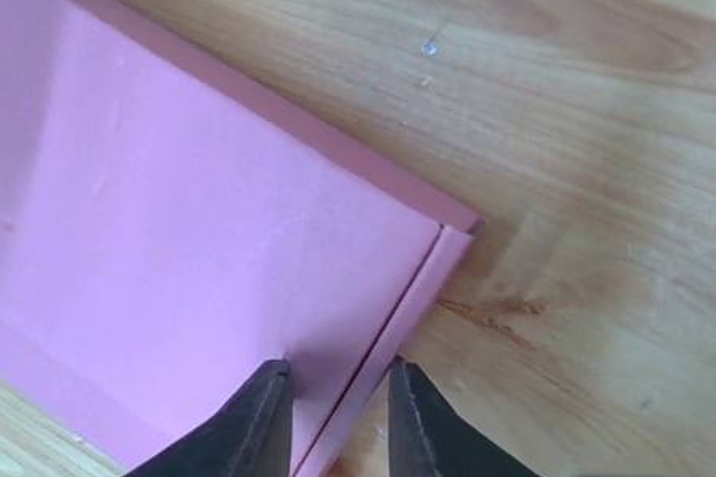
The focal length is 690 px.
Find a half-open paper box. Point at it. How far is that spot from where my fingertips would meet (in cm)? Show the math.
Where the fingertips would meet: at (309, 380), depth ~ 14.9 cm
Half-open paper box: at (167, 237), depth ~ 15.2 cm
Ahead = object depth - fingertip depth = 15.2 - 14.9 = 0.3 cm
Right of the fingertips ~ -3.2 cm
Down from the fingertips ~ -3.1 cm
Total distance = sqrt(ahead**2 + right**2 + down**2) = sqrt(0.3**2 + (-3.2)**2 + (-3.1)**2) = 4.5 cm
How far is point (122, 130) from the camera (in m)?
0.150
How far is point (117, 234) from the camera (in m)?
0.156
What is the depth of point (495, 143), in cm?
14.7
